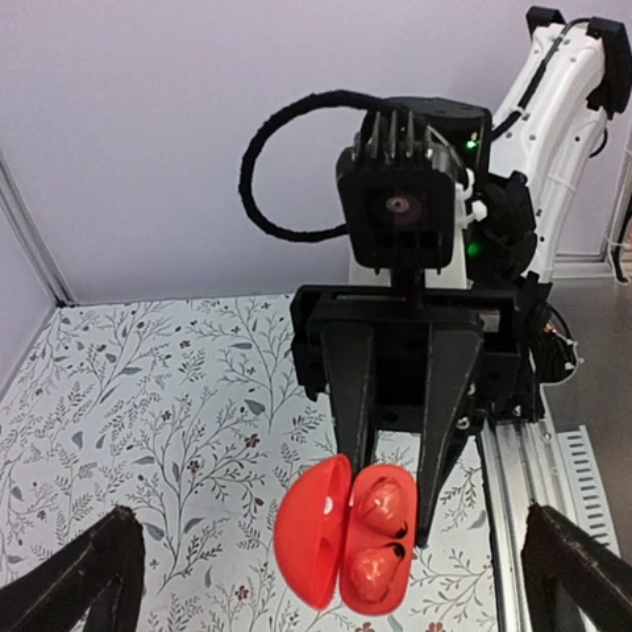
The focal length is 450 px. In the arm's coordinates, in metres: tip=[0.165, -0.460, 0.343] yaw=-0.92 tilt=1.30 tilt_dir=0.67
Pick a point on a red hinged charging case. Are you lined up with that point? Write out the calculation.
Red hinged charging case: pixel (337, 529)
Spot straight below the gripper: (342, 569)
Offset right in the image ≈ -0.001 m
Offset up in the image ≈ 0.012 m
Image right, in the arm's axes = (cos(yaw), sin(yaw)) = (cos(-0.92), sin(-0.92)) = (0.606, -0.796)
Image up, in the arm's axes = (-sin(yaw), cos(yaw)) = (0.796, 0.606)
Move = offset right · image right + offset up · image up = -0.001 · (0.606, -0.796) + 0.012 · (0.796, 0.606) = (0.009, 0.008) m
New position = tip + move = (0.165, -0.460) + (0.009, 0.008) = (0.174, -0.452) m
Distance to move = √(0.009² + 0.008²) = 0.012 m
Lined up (within 0.02 m)? 0.012 < 0.02, so yes
